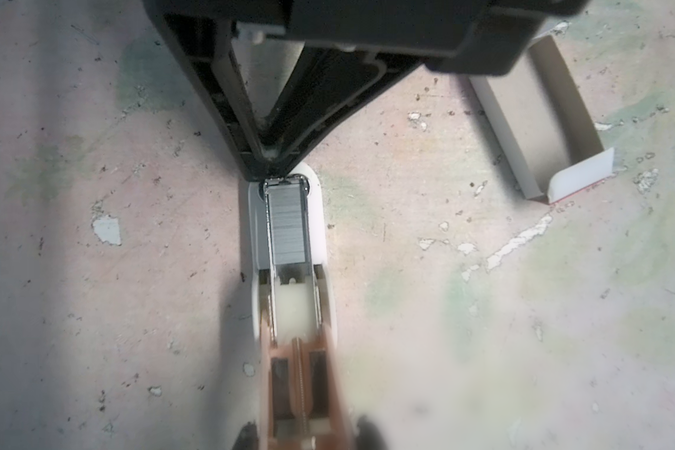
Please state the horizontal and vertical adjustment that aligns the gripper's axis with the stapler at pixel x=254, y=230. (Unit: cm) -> Shift 1.8 cm left and 1.6 cm up.
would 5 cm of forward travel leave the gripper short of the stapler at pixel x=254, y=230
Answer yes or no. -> Yes.
